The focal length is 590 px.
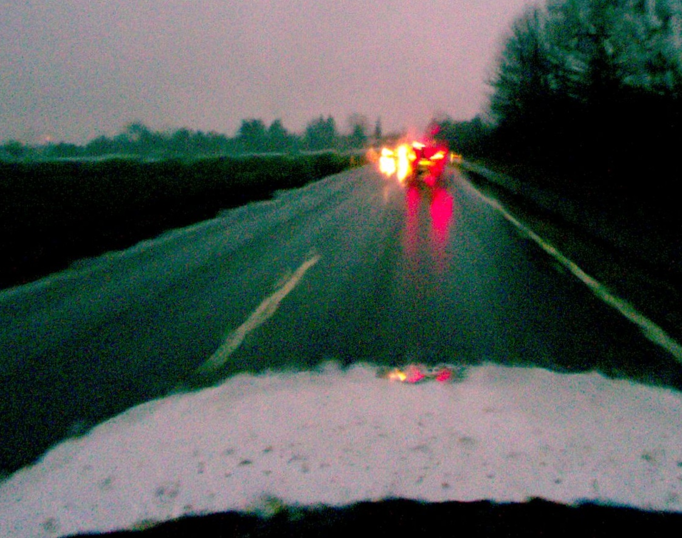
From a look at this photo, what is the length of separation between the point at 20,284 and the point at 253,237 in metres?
3.59

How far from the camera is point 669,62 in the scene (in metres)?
18.2

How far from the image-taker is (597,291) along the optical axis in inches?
242

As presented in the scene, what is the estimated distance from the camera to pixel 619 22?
62.3 ft

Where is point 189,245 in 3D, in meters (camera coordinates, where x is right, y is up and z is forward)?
(-2.57, 0.47, 10.76)

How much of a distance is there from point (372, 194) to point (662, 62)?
10.6m

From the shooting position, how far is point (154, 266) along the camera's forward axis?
28.2 feet

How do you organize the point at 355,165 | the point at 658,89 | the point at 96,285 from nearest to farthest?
the point at 96,285 → the point at 658,89 → the point at 355,165

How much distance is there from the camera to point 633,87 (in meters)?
19.6

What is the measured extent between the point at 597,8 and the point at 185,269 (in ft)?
61.1

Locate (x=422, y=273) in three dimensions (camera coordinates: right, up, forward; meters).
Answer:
(1.01, -0.04, 7.23)

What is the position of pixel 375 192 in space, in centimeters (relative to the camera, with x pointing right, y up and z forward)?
(116, 246, 1912)

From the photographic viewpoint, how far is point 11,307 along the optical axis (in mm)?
6942

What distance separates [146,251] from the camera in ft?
33.6

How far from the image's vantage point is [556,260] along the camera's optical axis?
25.8 feet

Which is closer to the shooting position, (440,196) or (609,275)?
(609,275)

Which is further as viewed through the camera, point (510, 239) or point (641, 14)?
point (641, 14)

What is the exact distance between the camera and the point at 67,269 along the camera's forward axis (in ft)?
29.2

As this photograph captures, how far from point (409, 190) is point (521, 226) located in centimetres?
1264

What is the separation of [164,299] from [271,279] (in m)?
1.13

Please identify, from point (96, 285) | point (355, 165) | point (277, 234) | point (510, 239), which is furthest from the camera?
point (355, 165)

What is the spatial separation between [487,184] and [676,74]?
333 inches

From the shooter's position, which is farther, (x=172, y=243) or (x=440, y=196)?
(x=440, y=196)
